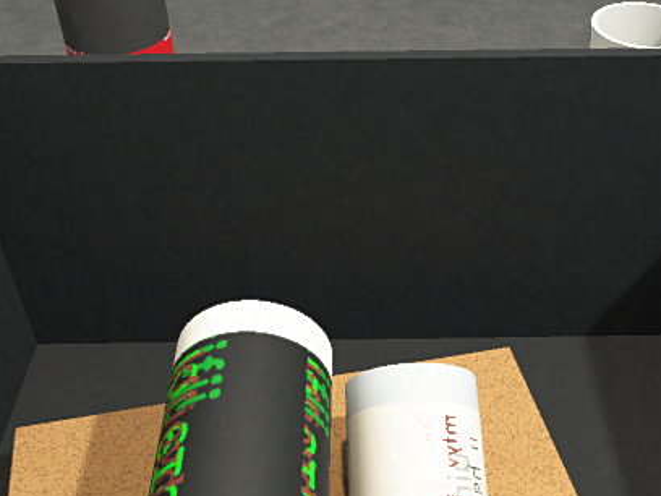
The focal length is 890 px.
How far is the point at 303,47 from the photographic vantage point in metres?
2.67

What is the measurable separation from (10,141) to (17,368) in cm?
12.3

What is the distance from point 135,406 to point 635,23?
0.43 m

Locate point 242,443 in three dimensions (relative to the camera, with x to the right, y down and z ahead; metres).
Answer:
(-0.027, 0.061, 0.275)

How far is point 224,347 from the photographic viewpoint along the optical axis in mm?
306

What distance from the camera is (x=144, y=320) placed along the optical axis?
475mm

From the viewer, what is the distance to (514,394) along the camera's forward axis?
1.303ft

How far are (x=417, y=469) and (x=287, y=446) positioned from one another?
5.9 cm

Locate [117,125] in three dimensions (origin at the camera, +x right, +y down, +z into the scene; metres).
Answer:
(-0.094, -0.054, 0.398)

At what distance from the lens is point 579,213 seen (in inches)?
16.65

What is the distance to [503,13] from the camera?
281.2cm

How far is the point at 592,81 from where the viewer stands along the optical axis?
0.38 m

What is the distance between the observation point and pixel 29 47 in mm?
2723

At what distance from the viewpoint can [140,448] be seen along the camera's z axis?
38.3cm

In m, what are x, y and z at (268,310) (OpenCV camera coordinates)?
(-0.022, 0.023, 0.320)
